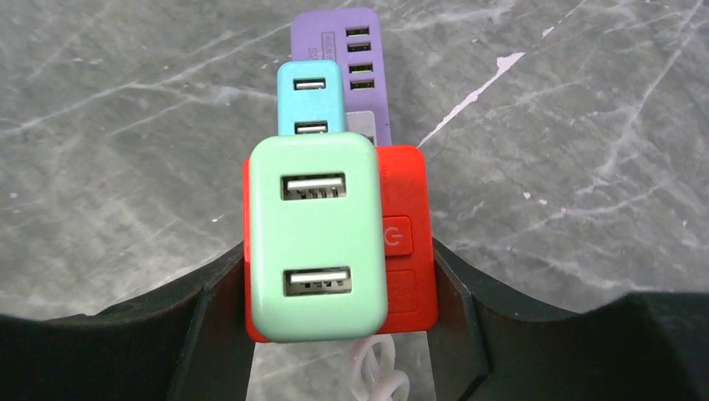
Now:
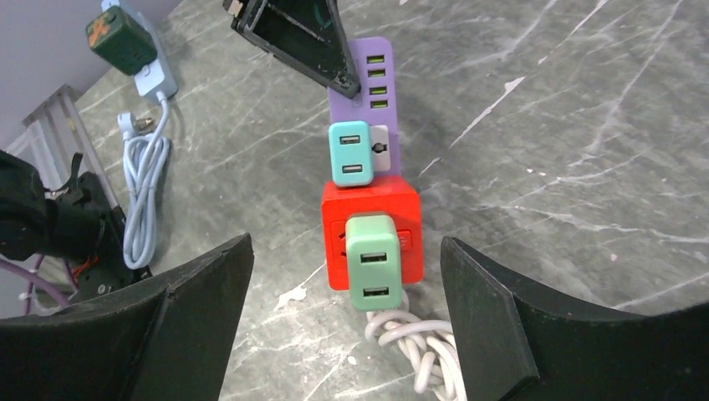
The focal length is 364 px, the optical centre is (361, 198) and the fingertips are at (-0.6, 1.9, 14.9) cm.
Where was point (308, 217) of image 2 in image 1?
[185, 244]
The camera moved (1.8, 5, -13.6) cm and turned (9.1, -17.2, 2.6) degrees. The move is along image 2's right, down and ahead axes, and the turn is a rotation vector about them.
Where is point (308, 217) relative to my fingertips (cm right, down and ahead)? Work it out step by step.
Same point in image 1: (185, 244)
Lens distortion: small
With the camera's turn undone = (185, 244) rotated by (-9.1, 17.2, -2.6) degrees = (306, 303)
Disparity in y = 303 - 217 = 86 px
Pixels from centre = 303 - 198 = 105 px
Depth = (focal length × move down - pixels from centre × move ahead) / disparity = (364 × 5 - 105 × (-13.6)) / 86 = (1820 - (-1428)) / 86 = 3248 / 86 = 37.8 cm
Right of the camera = (x - centre x) × depth / focal length = (308 - 361) × 37.8 / 364 = -5.5 cm
Down from the camera = (y - centre y) × depth / focal length = (217 - 198) × 37.8 / 364 = 2.0 cm
From the fingertips = (right, down, depth) - fingertips = (-5.5, 2.0, 37.8) - (-0.6, 1.9, 14.9) = (-4.9, 0.1, 22.9) cm
Between the fingers? no
